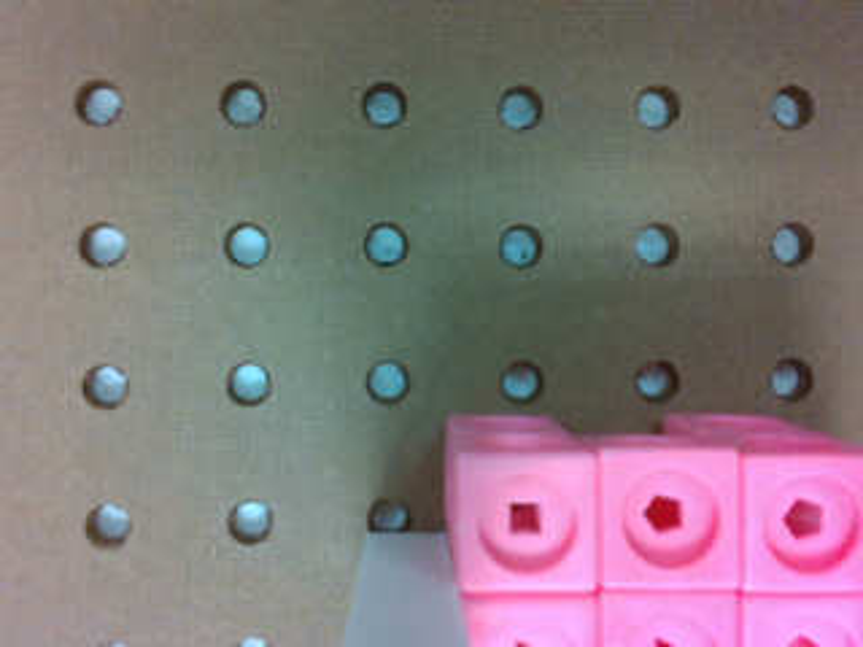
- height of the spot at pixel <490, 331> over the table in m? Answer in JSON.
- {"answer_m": 0.000}
